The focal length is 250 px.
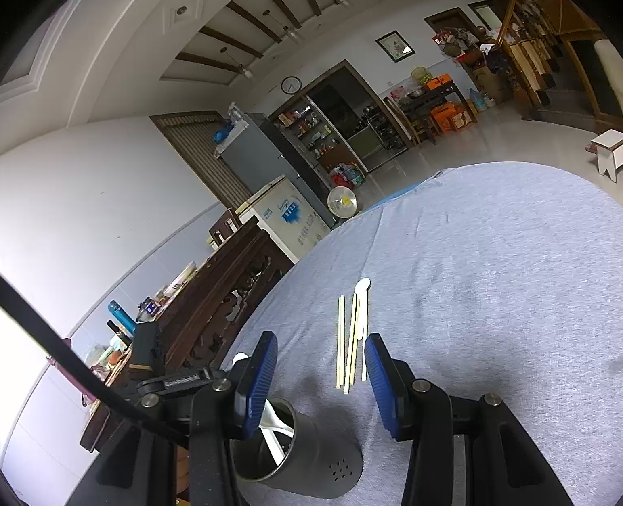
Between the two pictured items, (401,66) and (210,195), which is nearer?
(210,195)

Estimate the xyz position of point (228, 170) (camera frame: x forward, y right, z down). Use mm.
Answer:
(2892, -1040, -1046)

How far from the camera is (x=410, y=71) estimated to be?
3.205 metres

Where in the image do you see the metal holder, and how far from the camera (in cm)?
(310, 469), 13.7 cm

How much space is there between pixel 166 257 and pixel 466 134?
373.7cm

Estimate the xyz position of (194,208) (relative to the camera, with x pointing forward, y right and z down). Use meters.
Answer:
(2.145, -1.111, -0.438)

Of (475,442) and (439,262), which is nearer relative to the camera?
(475,442)

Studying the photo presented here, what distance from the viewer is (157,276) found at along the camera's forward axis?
151.9cm

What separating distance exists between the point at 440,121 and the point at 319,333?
4.074 m

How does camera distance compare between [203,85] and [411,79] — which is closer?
[203,85]

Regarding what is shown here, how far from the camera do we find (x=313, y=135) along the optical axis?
4268 millimetres

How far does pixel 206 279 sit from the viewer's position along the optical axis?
2.243ft

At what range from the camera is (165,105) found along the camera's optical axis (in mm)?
2305

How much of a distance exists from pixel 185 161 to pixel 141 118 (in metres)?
0.854

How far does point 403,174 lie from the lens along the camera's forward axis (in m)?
2.992

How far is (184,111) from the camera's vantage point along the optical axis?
109.39 inches

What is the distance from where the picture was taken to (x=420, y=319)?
0.930 feet

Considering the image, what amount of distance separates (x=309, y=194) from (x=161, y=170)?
1.676 m
